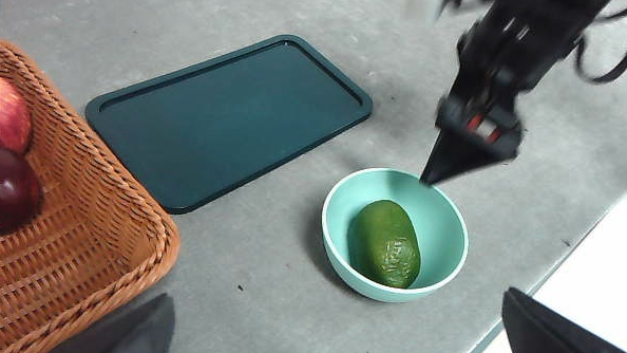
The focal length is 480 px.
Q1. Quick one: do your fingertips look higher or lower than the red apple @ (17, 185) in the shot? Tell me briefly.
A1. The fingertips are lower in the shot.

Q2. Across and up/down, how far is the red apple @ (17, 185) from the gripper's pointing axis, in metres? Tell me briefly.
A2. Move 0.231 meters to the left and 0.047 meters down.

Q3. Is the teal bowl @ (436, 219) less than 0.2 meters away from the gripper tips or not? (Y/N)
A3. N

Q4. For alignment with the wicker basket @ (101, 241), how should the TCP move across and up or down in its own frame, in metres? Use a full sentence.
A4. The gripper should go 0.186 meters to the left and 0.098 meters down.

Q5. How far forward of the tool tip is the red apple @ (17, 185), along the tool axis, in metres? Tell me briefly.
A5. 0.217 meters ahead.

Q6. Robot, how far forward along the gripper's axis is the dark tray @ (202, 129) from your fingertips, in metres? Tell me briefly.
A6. That'd be 0.359 meters.

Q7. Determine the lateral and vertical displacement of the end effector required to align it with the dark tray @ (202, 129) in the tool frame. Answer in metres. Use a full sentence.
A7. It's 0.138 meters to the left and 0.040 meters down in the gripper's frame.

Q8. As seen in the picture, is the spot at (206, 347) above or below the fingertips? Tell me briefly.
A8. The spot at (206, 347) appears below the fingertips in the picture.

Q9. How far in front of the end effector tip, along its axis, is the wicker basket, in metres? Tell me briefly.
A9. Estimated 0.230 meters.

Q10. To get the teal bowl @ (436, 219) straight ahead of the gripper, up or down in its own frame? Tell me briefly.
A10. Move the gripper down.

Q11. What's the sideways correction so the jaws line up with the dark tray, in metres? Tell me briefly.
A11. About 0.138 meters to the left.

